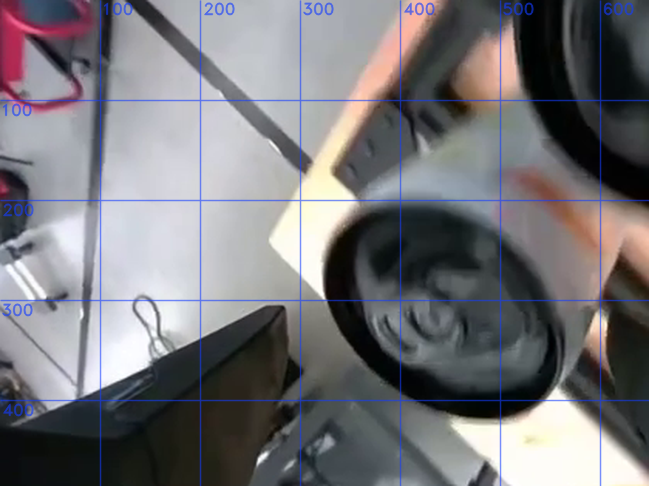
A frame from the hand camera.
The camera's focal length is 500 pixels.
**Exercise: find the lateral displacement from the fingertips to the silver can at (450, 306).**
Right: 0.002 m

